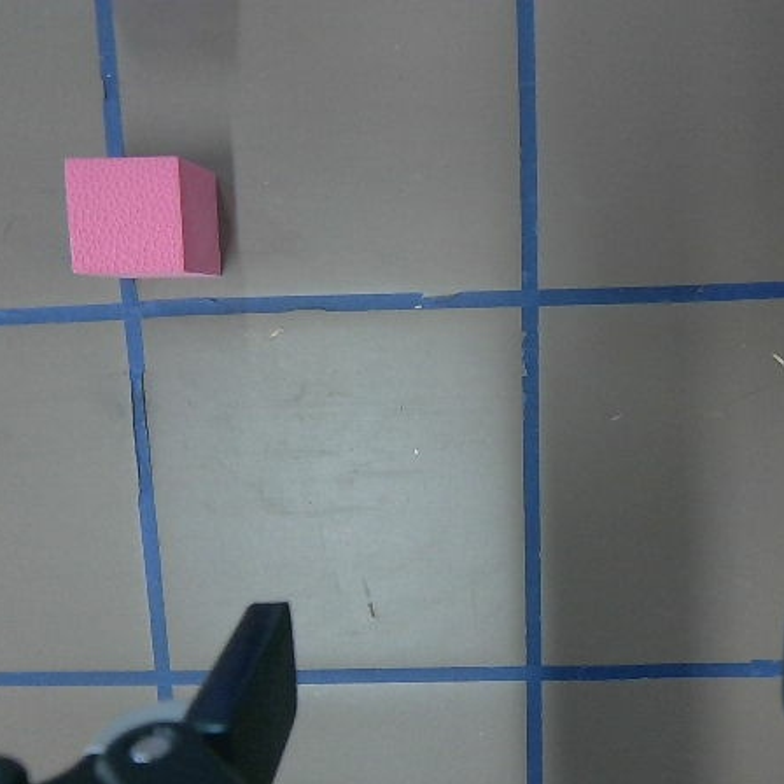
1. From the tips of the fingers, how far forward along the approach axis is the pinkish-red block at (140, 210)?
Around 11.3 in to go.
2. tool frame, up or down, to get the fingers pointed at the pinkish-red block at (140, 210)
Shift up.
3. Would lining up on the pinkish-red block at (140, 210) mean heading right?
No.
